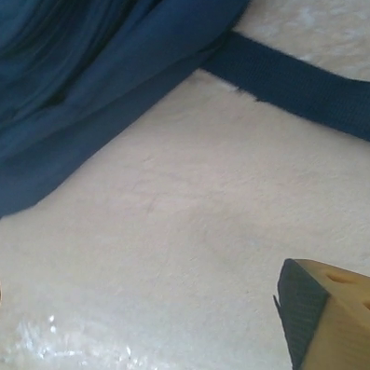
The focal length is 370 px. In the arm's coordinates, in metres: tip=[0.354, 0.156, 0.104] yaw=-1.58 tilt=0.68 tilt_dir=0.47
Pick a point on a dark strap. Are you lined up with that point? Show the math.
Dark strap: at (326, 95)
Where the gripper would land if lowered straight down: (210, 242)
Gap right in the image ≈ 0.055 m
Gap up in the image ≈ 0.067 m
Image right, in the arm's axes = (cos(yaw), sin(yaw)) = (cos(-1.58), sin(-1.58)) = (-0.009, -1.000)
Image up, in the arm's axes = (-sin(yaw), cos(yaw)) = (1.000, -0.009)
Move = gap right × image right + gap up × image up = 0.055 × (-0.009, -1.000) + 0.067 × (1.000, -0.009) = (0.067, -0.056) m
New position = tip + move = (0.354, 0.156) + (0.067, -0.056) = (0.421, 0.100) m
Length of the move = √(0.067² + (-0.056)²) = 0.087 m
Lined up (within 0.02 m)? 0.087 ≥ 0.02, so no
